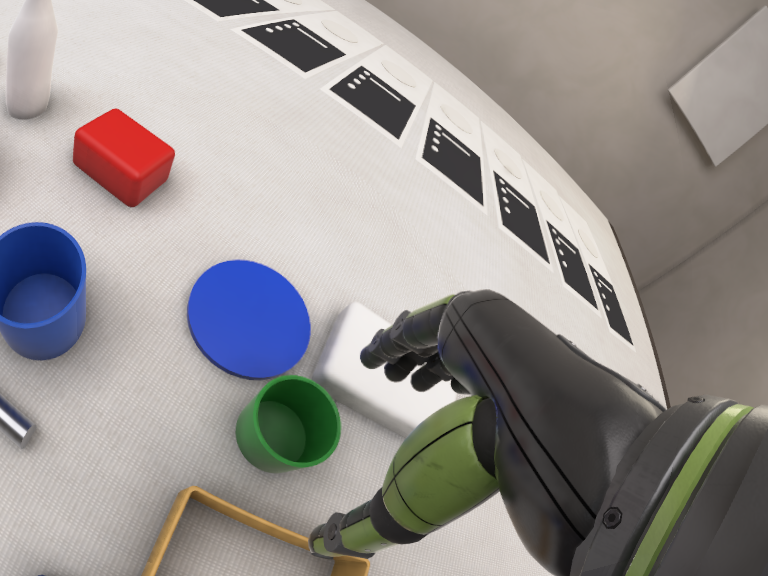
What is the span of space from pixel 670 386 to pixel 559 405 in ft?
8.431

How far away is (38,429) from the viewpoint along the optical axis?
6.73 inches

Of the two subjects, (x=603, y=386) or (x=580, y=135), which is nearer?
(x=603, y=386)

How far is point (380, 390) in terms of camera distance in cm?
32.3

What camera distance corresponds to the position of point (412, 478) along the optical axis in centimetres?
9.7

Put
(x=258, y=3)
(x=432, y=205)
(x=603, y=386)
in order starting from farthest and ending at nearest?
(x=258, y=3) → (x=432, y=205) → (x=603, y=386)

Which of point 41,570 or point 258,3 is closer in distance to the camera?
point 41,570

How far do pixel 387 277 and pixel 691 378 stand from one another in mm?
2333

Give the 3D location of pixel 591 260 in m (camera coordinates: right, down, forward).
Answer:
(0.612, -0.081, 1.044)

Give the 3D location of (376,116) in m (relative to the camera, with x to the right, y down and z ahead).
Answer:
(-0.014, -0.311, 0.664)

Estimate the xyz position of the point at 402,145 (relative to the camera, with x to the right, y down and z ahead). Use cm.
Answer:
(3.3, -25.2, 66.3)

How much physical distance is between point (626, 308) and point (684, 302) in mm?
1657

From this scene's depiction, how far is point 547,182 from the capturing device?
1.190 metres

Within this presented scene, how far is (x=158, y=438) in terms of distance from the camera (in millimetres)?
223

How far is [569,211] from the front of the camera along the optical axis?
1.175m

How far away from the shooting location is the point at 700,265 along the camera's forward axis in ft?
6.947

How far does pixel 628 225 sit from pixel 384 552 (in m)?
2.643

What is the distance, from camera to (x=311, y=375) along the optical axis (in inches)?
12.83

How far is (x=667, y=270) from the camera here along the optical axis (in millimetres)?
2370

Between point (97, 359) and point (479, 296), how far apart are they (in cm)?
25.5

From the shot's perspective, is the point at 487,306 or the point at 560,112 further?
the point at 560,112

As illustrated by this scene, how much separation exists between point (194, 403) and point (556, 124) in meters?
2.296

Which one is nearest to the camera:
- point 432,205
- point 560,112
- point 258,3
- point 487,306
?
point 487,306
